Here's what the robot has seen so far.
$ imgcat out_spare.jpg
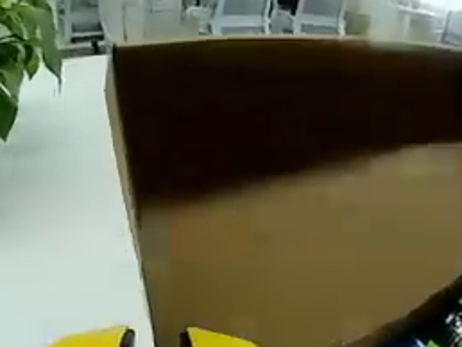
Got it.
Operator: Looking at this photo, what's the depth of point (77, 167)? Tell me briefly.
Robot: It's 18.3 inches away.
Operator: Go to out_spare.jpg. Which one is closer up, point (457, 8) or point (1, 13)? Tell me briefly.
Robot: point (1, 13)
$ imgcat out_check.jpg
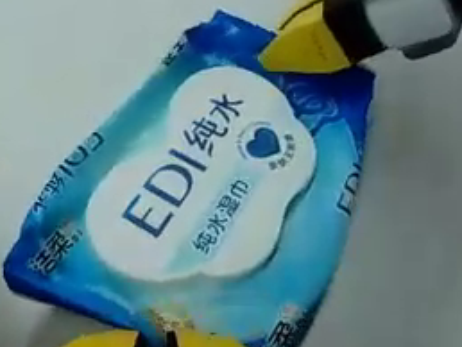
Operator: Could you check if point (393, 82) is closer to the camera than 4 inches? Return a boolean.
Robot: False
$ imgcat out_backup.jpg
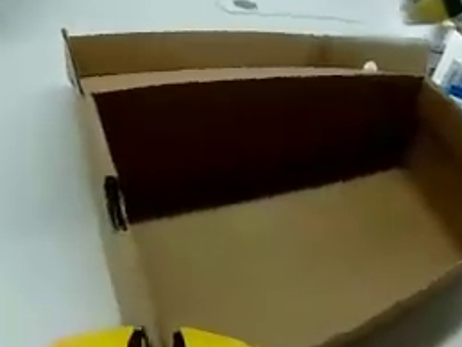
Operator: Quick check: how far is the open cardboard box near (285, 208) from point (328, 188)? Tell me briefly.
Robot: Close to 2.0 inches.
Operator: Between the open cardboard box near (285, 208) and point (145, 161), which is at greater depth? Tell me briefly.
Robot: The open cardboard box near (285, 208) is farther.
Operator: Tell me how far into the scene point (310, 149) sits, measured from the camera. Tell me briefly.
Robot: I'd estimate 11.8 inches.
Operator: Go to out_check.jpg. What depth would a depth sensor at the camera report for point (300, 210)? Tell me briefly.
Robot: That's 5.8 inches.
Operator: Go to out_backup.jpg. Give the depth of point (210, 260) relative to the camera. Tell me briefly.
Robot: The depth is 9.3 inches.
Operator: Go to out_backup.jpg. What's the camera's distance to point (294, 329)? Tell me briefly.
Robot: About 8.5 inches.
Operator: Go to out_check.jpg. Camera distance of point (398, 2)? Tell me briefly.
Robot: Approximately 4.2 inches.
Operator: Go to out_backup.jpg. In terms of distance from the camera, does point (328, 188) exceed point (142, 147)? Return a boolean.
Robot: True
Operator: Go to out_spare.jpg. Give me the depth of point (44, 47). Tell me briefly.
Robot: Maybe 16.7 inches.
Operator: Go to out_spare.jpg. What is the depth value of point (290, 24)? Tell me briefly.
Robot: About 113.0 inches from the camera.
